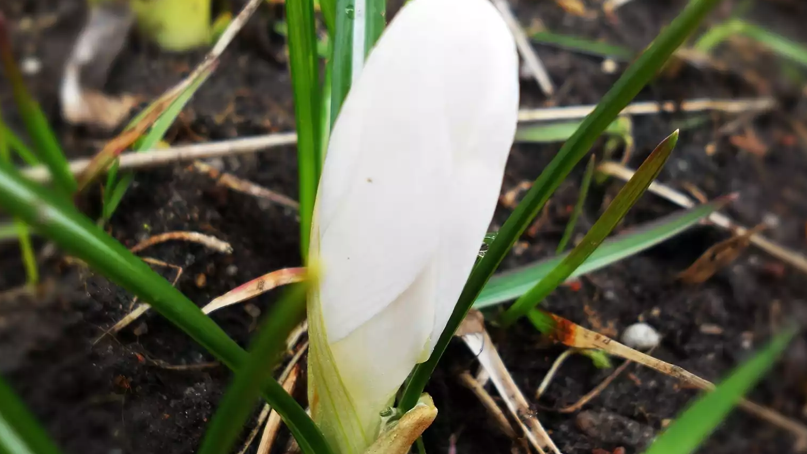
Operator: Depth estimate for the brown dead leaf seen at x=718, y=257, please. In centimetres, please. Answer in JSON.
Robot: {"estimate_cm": 10.5}
